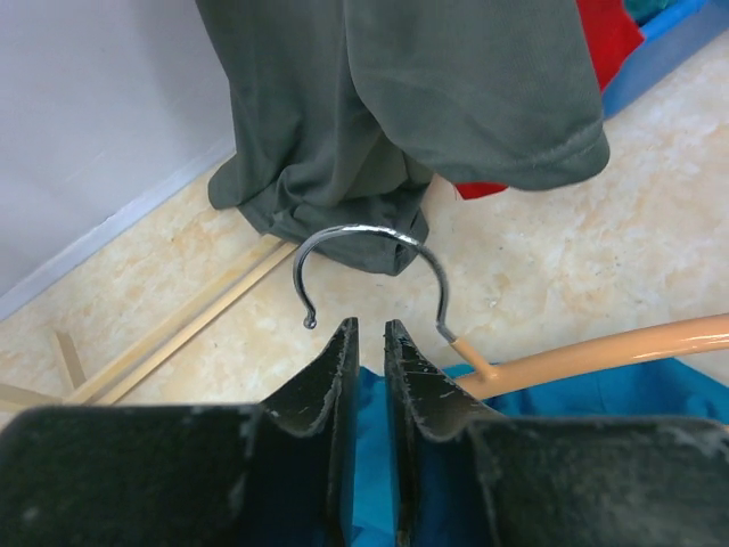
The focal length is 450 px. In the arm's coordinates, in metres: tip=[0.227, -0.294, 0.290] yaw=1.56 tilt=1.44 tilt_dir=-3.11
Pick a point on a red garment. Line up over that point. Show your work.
Red garment: at (613, 34)
Spot straight below the gripper: (467, 466)
Offset right in the picture: about 0.129 m
Offset up in the picture: about 0.187 m
Picture right, in the arm's axes = (cos(yaw), sin(yaw)) = (cos(1.56), sin(1.56)) = (0.011, 1.000)
Picture up, in the arm's axes = (-sin(yaw), cos(yaw)) = (-1.000, 0.011)
Move = offset right * picture right + offset up * picture up = 0.129 * (0.011, 1.000) + 0.187 * (-1.000, 0.011) = (-0.186, 0.131) m
New position = tip + move = (0.227, -0.294) + (-0.186, 0.131) = (0.041, -0.163) m
Length of the move = sqrt((-0.186)^2 + 0.131^2) = 0.228 m
Lined up before the move (within 0.02 m)? 0.228 >= 0.02, so no
